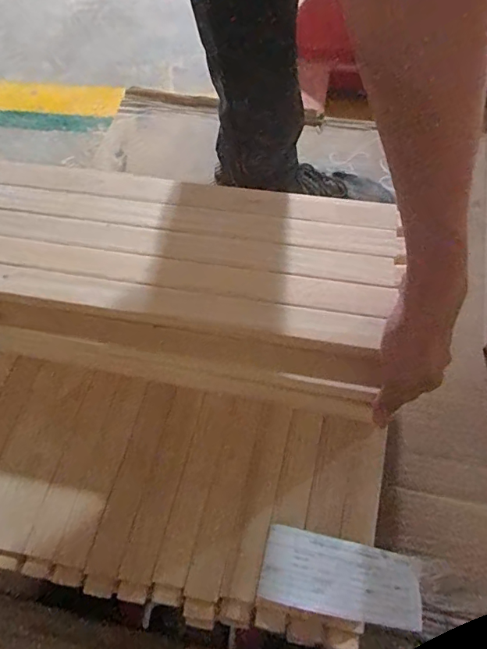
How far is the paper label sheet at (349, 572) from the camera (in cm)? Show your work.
Endpoints: (263, 562), (421, 600)
True size ≈ 13.8 cm
Apparent size = √((421 - 263)² + (600 - 562)²) = 163 px
Focal length ≈ 460 px
Distance = focal length × true size / apparent size = 460 × 13.8 / 163 = 38.9 cm
